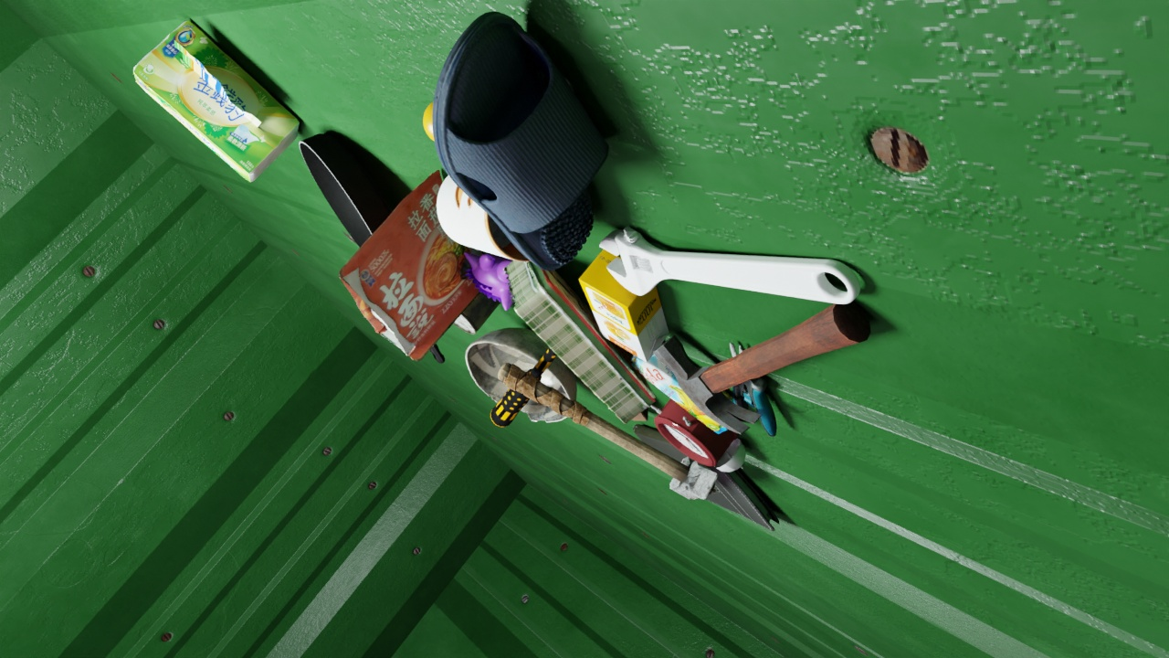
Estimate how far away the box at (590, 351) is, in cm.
93.0
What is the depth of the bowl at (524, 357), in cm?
124.1
